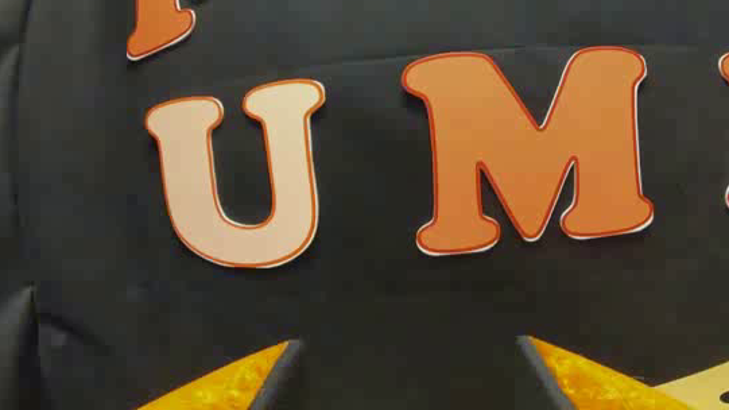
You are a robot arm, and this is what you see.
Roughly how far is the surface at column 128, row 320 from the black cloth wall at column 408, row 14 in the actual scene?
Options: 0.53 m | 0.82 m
0.82 m
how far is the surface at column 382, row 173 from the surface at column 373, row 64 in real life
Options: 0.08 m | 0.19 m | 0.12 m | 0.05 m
0.19 m
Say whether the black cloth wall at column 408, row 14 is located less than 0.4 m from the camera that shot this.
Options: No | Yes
No
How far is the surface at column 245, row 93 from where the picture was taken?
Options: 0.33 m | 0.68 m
0.68 m
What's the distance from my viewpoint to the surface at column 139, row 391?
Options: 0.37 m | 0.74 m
0.74 m
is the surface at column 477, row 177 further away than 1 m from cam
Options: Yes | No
No
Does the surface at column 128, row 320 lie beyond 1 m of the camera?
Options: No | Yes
No
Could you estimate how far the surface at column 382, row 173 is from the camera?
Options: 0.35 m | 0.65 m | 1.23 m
0.65 m
